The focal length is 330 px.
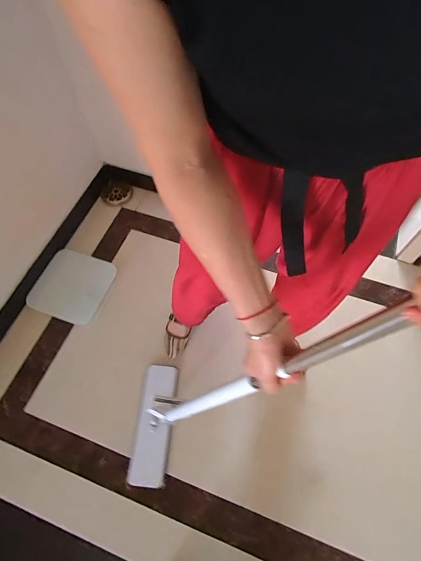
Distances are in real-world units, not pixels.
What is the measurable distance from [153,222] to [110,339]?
0.51 meters

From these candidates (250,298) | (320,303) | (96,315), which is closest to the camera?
(250,298)

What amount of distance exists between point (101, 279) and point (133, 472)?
68.0 centimetres

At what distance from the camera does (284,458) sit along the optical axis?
1.01 m

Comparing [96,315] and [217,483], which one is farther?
[96,315]

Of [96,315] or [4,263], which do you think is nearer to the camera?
[4,263]

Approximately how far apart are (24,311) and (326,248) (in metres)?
1.07

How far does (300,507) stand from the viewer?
933mm

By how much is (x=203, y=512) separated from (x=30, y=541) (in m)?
0.59

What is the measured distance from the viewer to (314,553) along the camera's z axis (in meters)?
0.90

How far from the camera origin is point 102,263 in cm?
131.3

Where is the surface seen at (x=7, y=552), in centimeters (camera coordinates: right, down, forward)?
(-62.5, 83.9, 101.0)

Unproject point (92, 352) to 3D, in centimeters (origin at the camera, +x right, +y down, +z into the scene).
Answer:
(-41.3, 25.3, 114.7)

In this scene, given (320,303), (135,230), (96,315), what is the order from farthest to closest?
(135,230), (96,315), (320,303)

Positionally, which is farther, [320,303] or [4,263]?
[4,263]

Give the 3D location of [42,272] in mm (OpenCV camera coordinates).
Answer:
(-647, -31, 1260)

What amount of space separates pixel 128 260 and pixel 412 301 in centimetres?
118.0

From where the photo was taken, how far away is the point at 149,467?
37.89 inches

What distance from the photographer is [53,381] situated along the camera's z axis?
1.09m

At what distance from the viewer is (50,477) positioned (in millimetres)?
942

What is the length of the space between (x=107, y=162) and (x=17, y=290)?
65.6 cm

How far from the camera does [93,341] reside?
116.5 centimetres

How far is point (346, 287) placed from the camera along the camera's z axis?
2.280 ft
